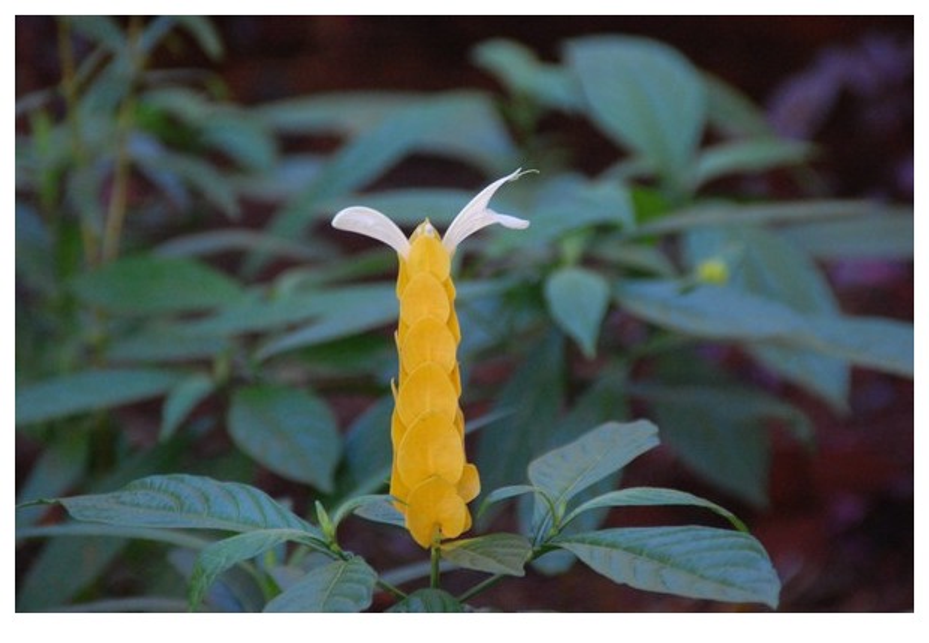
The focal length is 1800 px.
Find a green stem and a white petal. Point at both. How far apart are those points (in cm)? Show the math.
Green stem: pixel (122, 155), depth ~ 89.8 cm
White petal: pixel (481, 215), depth ~ 54.2 cm
Offset across the image ~ 18.3 cm
Depth offset = 89.8 - 54.2 = 35.6 cm
Total distance = sqrt(offset across the image**2 + depth offset**2) = sqrt(18.3**2 + 35.6**2) = 40.0 cm
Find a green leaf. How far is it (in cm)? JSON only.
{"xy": [769, 322], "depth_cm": 75.1}
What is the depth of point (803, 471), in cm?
117.0
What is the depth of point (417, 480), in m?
0.535
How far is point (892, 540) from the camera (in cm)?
108.1
